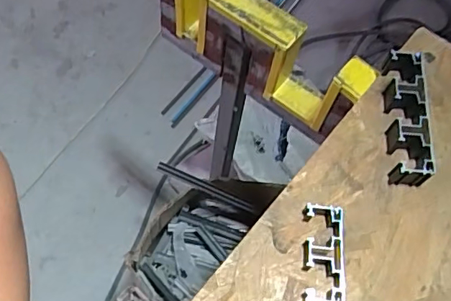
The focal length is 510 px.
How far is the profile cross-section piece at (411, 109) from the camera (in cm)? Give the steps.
Opposite edges: (401, 50), (410, 186)
True size ≈ 13.4 cm
Size in the image = √((410 − 401)² + (186 − 50)²) = 136 px
Distance = focal length × true size ÷ size in the image = 510 × 13.4 ÷ 136 = 50.2 cm
